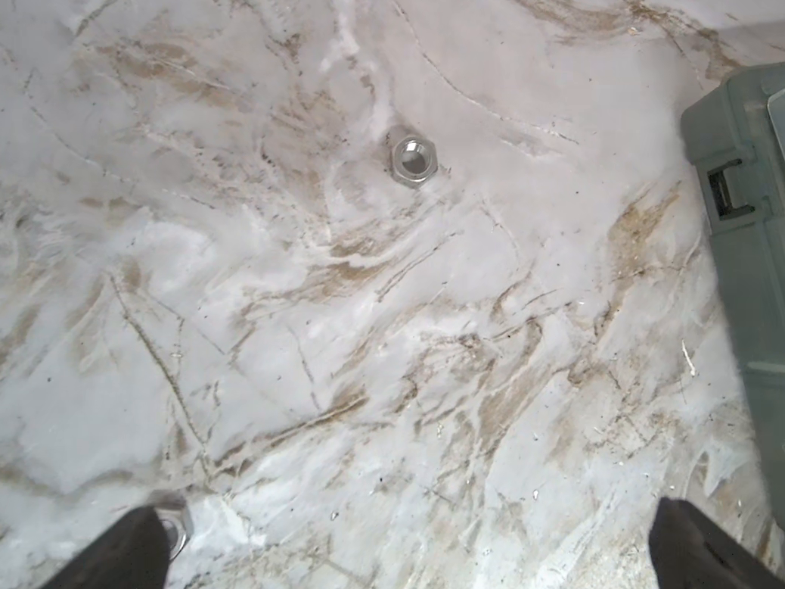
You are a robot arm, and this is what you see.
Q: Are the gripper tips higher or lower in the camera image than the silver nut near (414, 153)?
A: lower
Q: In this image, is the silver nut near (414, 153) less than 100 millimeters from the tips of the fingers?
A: no
